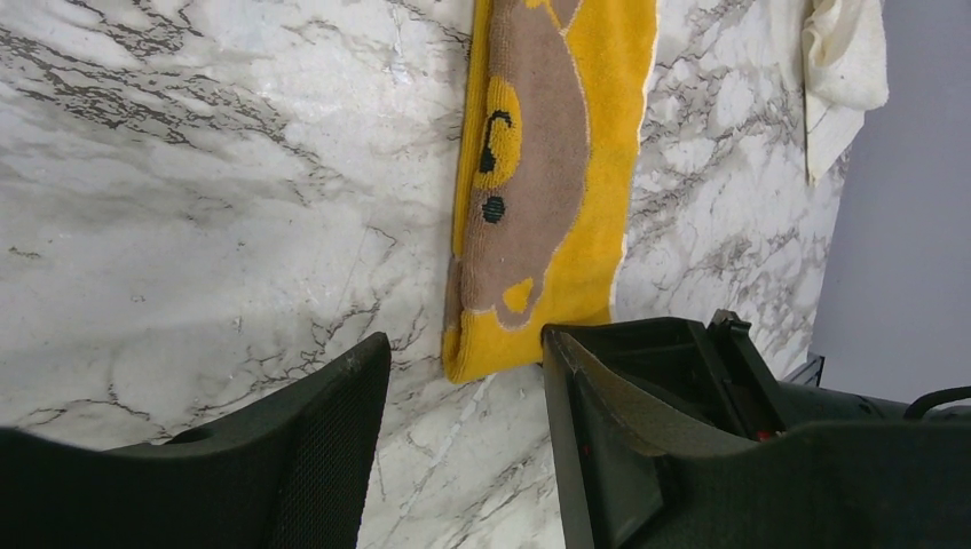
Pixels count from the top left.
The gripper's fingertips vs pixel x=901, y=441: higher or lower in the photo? The gripper's fingertips are higher in the photo.
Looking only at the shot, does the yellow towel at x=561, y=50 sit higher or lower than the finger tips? The yellow towel at x=561, y=50 is higher in the shot.
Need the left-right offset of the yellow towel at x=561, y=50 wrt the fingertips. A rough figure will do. About 4 centimeters to the right.
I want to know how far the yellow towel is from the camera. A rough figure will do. 23 centimeters from the camera.
